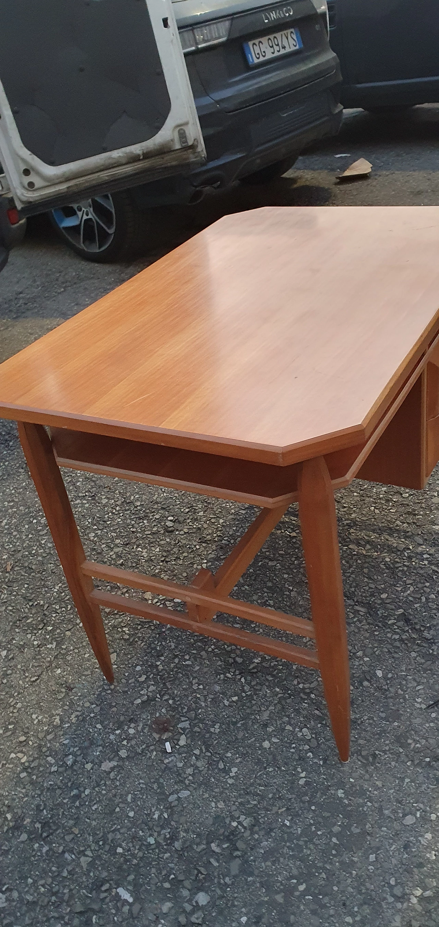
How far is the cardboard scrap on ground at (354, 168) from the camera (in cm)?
479.3
